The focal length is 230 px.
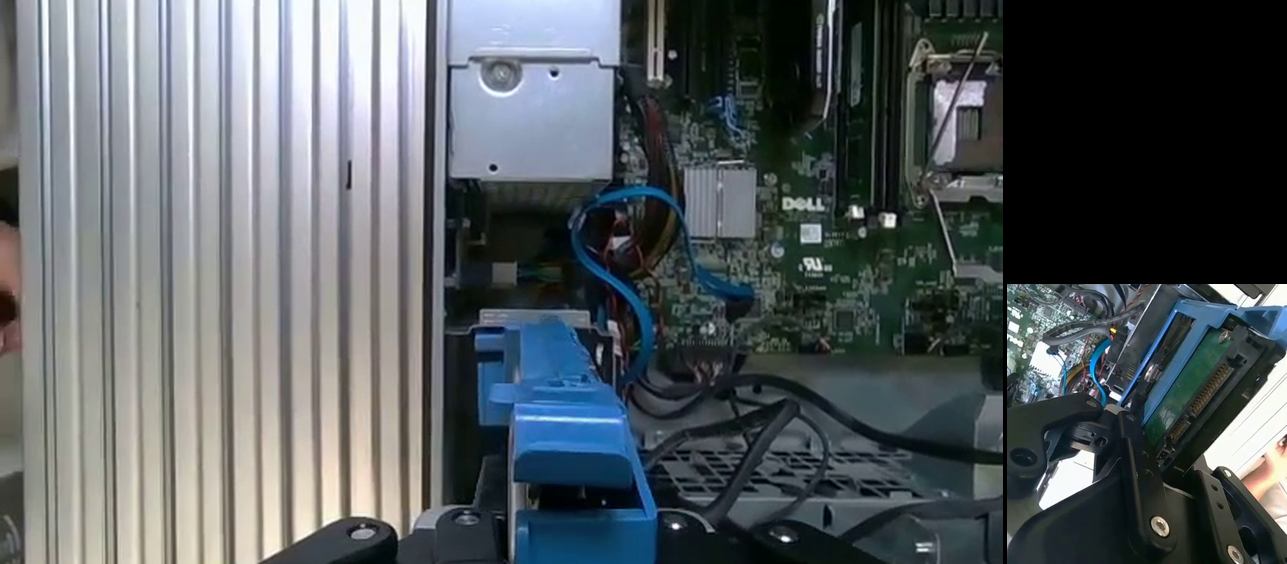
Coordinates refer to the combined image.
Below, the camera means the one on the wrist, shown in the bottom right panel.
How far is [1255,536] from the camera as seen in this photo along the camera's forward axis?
9.6 cm

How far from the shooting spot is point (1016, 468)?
0.063 metres

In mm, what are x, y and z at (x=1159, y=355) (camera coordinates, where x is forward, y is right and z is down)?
(162, 9, -48)

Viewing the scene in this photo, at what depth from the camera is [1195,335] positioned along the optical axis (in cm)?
11.8

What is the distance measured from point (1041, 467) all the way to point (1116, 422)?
0.159 ft

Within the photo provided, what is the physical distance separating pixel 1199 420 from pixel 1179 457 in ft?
0.067

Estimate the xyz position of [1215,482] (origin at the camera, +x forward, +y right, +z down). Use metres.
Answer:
(0.102, 0.030, 0.026)

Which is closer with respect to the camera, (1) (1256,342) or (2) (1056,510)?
(2) (1056,510)

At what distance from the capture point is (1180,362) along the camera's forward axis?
4.76 inches

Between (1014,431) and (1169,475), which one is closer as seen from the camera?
(1014,431)

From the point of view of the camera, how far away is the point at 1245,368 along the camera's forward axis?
87mm

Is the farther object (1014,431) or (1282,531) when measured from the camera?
(1282,531)

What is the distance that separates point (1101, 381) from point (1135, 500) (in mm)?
217

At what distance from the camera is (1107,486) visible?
0.257ft

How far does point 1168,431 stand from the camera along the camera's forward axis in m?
0.108

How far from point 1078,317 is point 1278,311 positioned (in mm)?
304

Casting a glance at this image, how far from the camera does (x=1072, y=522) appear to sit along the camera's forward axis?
6.2 centimetres

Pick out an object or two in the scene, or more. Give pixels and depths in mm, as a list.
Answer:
- bare green circuit board [1188,394]: 105 mm
